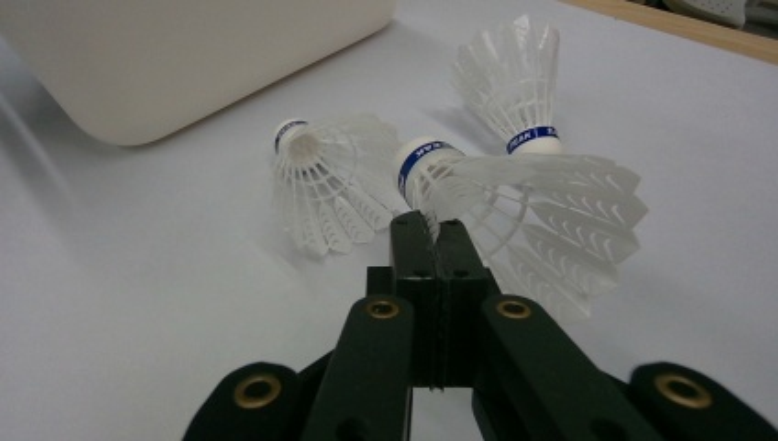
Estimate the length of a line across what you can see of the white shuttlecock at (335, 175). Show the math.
Actual size ≈ 6.7 cm
Edges: (331, 118), (342, 252)
Apparent size = √((342 − 331)² + (252 − 118)²) = 134 px
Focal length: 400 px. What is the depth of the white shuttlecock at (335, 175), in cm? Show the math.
Depth = focal length × actual size / apparent size = 400 × 6.7 / 134 = 20.0 cm
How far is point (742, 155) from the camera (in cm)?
21.8
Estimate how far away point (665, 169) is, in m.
0.213
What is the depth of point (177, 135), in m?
0.246
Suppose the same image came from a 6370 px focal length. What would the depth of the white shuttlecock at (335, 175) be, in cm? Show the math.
Depth = focal length × actual size / apparent size = 6370 × 6.7 / 134 = 318.5 cm
